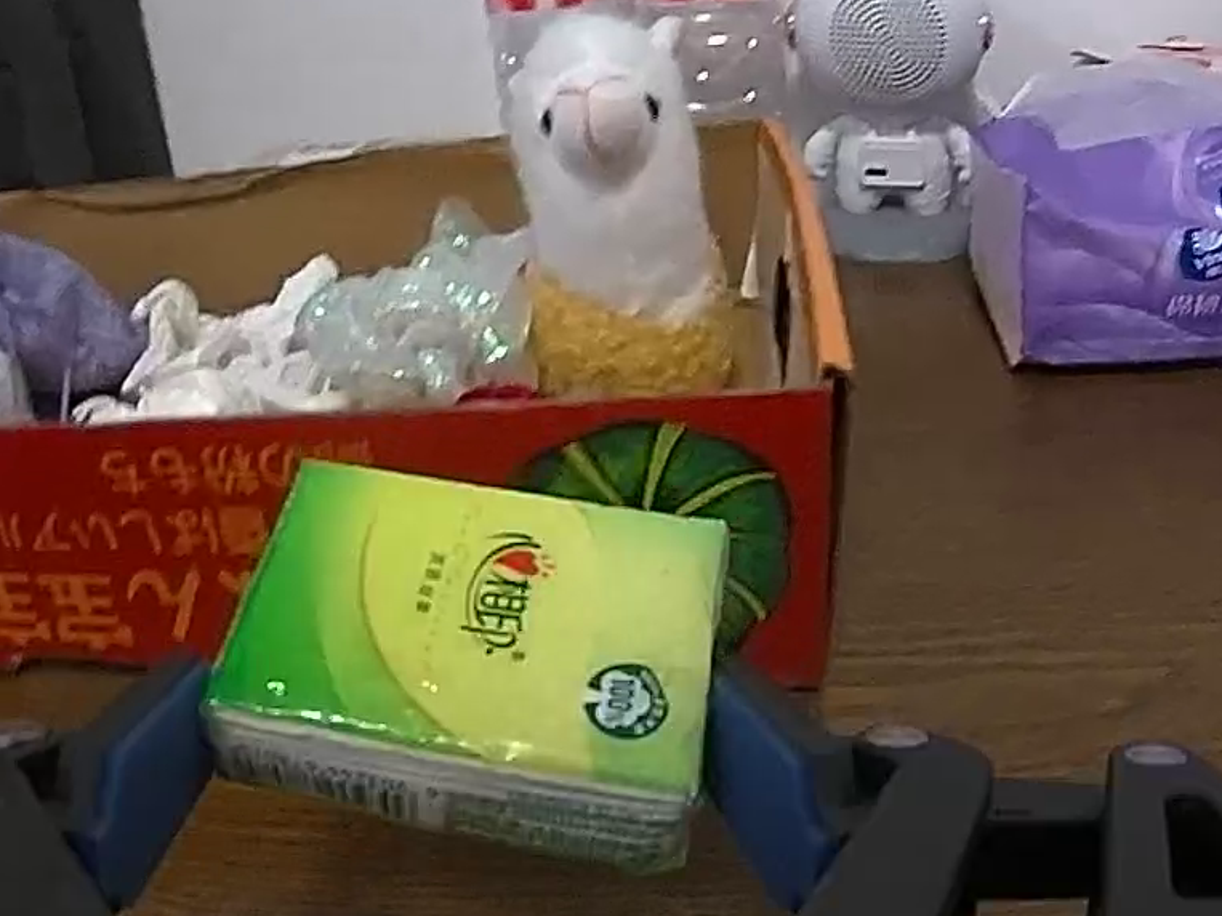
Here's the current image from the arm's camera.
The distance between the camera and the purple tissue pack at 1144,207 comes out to 0.326 m.
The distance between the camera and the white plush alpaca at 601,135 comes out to 0.287 m.
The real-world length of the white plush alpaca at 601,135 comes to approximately 0.082 m.
